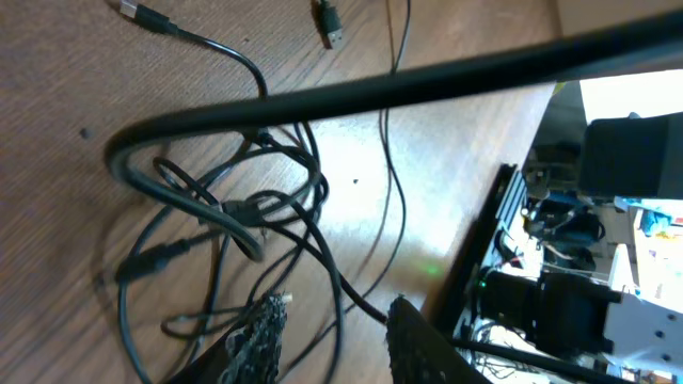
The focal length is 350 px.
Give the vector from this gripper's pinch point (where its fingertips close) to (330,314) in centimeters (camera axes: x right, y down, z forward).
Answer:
(-1.0, 7.5, 21.3)

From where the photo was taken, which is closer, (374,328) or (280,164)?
(280,164)

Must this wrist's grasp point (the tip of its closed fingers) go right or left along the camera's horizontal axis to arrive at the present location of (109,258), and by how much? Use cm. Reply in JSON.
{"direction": "left", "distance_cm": 12.7}

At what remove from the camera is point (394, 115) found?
34.4cm

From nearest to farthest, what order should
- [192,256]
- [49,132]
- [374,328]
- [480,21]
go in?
[49,132], [192,256], [374,328], [480,21]

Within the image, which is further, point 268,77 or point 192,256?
point 268,77

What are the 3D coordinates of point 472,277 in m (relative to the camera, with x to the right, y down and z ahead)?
(0.165, 0.108, 0.439)

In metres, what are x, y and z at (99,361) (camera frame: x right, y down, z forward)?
(-0.134, 0.093, 0.190)

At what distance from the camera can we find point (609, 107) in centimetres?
231.3

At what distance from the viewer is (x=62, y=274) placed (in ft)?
0.576

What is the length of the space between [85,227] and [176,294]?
65 millimetres

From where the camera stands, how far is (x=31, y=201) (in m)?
0.165

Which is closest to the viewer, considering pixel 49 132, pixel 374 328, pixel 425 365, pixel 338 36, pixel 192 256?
pixel 425 365

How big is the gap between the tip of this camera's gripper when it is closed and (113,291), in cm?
16.1

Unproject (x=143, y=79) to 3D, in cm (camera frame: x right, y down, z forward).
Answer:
(-11.1, -6.3, 19.2)

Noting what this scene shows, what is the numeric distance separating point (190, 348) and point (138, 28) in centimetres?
19.6

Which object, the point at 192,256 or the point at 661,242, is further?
the point at 661,242

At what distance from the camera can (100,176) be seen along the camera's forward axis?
183 mm

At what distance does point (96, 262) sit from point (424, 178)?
0.307 metres

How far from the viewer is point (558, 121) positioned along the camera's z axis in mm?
2565

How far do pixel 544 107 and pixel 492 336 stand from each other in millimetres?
428

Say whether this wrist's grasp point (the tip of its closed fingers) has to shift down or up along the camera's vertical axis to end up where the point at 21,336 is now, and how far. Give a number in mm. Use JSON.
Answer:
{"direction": "down", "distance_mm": 36}

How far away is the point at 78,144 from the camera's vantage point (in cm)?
17.5

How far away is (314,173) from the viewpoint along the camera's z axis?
10.76 inches

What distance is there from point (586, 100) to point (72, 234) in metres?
2.925

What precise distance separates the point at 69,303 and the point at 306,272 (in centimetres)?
15.6

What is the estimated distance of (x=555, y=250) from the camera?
303.9 centimetres
